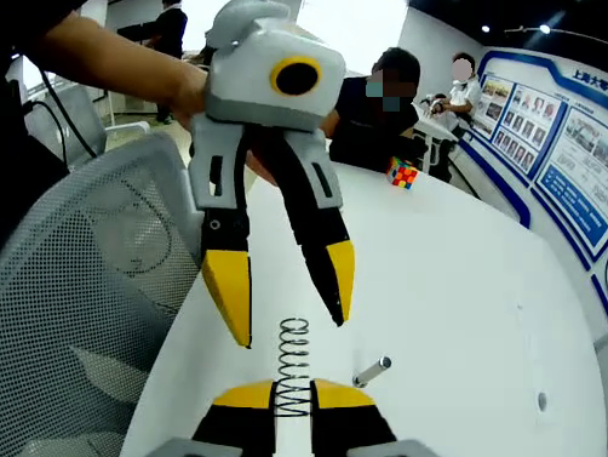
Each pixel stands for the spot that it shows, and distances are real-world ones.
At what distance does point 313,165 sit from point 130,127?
4.591ft

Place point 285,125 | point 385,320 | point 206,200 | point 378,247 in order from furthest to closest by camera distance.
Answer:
1. point 378,247
2. point 385,320
3. point 285,125
4. point 206,200

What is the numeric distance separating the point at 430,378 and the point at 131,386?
0.36 metres

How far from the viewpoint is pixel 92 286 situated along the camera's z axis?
0.596 ft

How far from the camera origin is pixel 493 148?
268.1 cm

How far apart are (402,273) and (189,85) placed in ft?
1.19

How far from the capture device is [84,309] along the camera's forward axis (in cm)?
16.8

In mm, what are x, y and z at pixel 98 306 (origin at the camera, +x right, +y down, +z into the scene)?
(-205, 70, 185)

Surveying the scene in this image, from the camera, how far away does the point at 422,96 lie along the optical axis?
3696 millimetres

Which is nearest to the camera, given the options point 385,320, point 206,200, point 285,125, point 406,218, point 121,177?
point 206,200

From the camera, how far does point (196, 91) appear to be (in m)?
0.16

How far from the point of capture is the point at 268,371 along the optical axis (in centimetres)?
21.6

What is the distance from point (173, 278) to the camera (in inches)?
11.10

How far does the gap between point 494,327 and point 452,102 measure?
254.7 cm

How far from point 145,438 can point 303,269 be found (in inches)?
10.62

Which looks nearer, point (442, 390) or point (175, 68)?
point (175, 68)

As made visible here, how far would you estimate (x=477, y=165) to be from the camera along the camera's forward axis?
3.03m

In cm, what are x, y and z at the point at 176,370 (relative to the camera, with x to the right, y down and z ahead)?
(-12.2, 13.1, 19.3)

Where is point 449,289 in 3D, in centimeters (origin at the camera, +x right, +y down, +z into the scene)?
(24.3, 9.3, 36.6)

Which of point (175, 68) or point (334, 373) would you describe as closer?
point (175, 68)

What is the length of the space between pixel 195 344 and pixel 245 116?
0.21 m

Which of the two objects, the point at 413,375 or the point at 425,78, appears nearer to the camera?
the point at 413,375

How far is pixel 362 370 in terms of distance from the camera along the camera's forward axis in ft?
0.78
